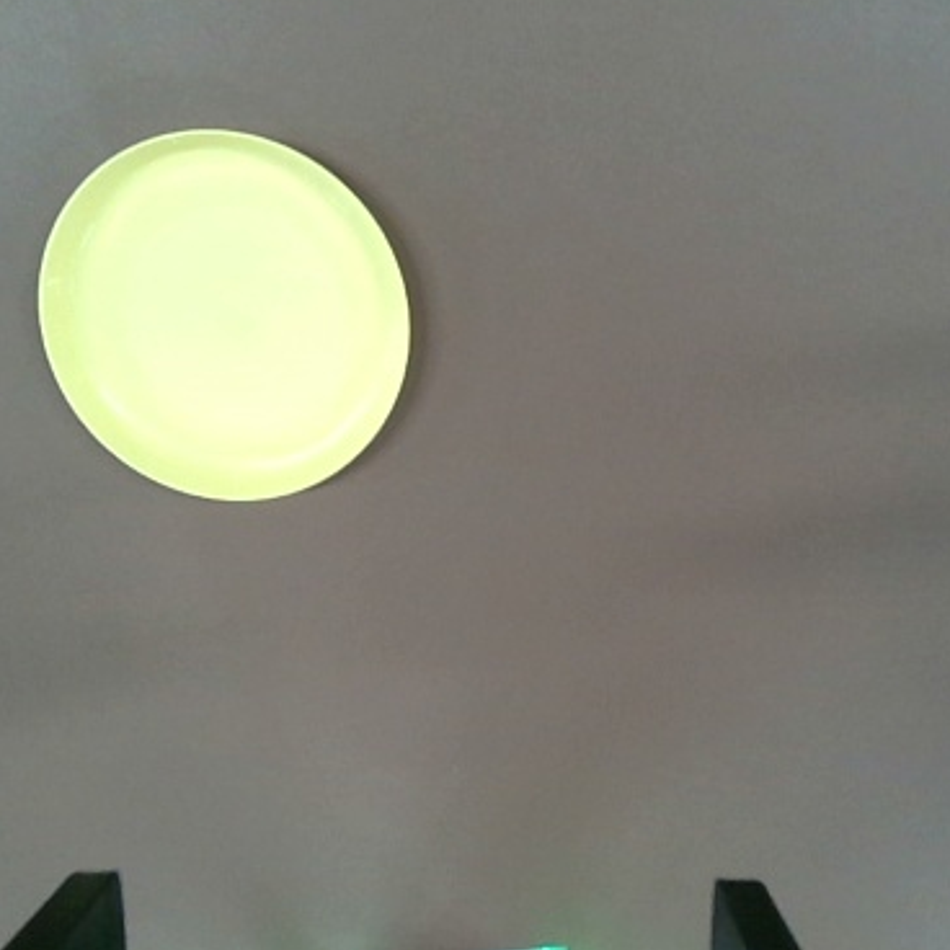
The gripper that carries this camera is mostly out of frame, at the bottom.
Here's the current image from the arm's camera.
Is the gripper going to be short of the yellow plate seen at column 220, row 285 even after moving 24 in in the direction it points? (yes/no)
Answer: No
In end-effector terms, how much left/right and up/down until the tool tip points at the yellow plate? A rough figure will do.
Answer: Just 5 in left and 6 in up.
